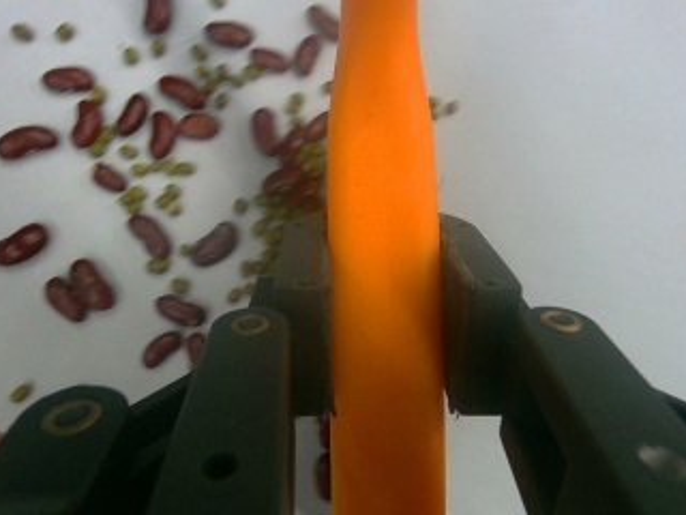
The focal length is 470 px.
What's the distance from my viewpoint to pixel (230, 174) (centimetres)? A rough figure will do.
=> 16 centimetres.
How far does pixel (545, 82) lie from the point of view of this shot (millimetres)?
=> 192 millimetres.
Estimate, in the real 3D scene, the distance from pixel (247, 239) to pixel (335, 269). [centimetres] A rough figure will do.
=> 8 centimetres.
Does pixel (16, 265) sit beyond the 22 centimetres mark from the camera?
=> No.
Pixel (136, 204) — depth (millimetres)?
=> 147 millimetres.
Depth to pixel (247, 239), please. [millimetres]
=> 155 millimetres.
